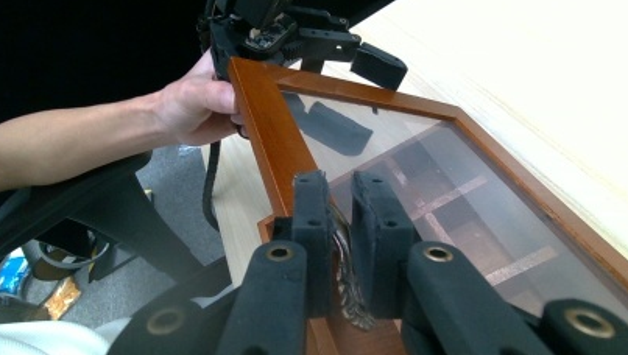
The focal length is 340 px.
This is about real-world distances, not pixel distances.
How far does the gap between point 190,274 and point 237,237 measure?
28.8cm

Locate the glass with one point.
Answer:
(446, 195)

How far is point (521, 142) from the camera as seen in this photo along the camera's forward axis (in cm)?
31.2

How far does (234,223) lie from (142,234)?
0.643ft

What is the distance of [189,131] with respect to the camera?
0.287m

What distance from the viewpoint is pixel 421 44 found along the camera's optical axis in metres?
0.438

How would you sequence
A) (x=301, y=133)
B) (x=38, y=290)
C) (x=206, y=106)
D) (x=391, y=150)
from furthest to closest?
1. (x=38, y=290)
2. (x=206, y=106)
3. (x=391, y=150)
4. (x=301, y=133)

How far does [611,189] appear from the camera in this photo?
0.263 metres

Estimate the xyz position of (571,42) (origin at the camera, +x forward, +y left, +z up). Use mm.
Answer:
(352, -265, 139)

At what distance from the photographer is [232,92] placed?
0.702ft

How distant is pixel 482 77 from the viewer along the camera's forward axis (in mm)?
371

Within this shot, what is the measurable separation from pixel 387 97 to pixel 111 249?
170.3 cm

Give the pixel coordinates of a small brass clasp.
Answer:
(349, 291)

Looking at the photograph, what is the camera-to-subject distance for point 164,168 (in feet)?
5.742

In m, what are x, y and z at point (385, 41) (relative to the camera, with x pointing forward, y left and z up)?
(0.471, -0.099, 0.189)

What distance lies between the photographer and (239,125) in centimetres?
29.8

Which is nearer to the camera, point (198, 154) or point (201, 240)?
point (201, 240)

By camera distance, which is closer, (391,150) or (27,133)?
(391,150)

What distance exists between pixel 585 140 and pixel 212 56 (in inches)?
12.26
